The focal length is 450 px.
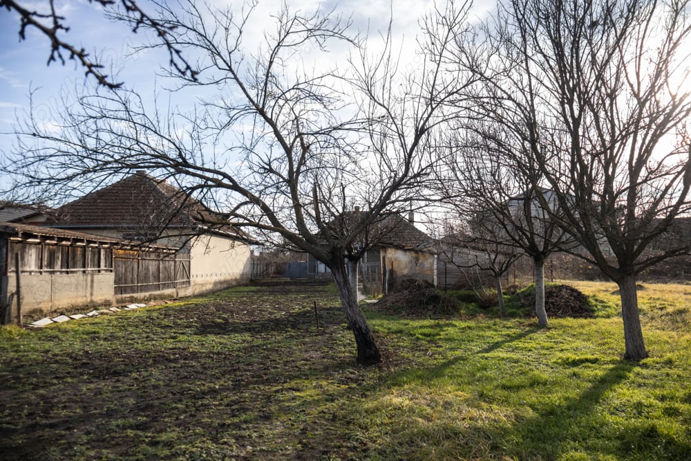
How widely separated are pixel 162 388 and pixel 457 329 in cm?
773

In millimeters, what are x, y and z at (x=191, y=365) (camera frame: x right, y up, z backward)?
(-2719, -2379, -7969)

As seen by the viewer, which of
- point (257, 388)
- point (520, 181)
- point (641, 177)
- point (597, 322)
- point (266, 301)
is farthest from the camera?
point (266, 301)

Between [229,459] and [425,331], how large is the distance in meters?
7.82

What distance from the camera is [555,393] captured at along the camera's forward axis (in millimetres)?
5969

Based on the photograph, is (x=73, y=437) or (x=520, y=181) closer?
(x=73, y=437)

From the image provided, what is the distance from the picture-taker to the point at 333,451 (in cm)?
450

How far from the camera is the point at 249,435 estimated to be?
488cm

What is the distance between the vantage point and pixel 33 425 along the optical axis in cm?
504

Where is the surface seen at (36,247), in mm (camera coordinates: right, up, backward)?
(-8669, -475, -12688)

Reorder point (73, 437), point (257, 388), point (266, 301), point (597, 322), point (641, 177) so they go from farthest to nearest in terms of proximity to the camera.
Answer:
point (266, 301) → point (597, 322) → point (641, 177) → point (257, 388) → point (73, 437)

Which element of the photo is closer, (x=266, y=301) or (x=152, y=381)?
(x=152, y=381)

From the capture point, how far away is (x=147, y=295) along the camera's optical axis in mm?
19000

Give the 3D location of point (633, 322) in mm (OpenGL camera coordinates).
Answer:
(4943, -1573, -7773)

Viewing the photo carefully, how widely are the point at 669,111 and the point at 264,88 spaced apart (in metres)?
6.16

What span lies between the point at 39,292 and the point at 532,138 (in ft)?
43.2

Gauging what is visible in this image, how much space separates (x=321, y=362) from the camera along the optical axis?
830 cm

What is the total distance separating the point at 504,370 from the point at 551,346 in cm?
263

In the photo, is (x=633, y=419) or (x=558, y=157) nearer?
(x=633, y=419)

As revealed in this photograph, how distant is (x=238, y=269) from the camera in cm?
3222

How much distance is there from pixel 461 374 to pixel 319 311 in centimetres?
979

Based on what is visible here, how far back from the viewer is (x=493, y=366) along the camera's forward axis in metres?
7.55

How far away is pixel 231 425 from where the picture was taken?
16.9 ft
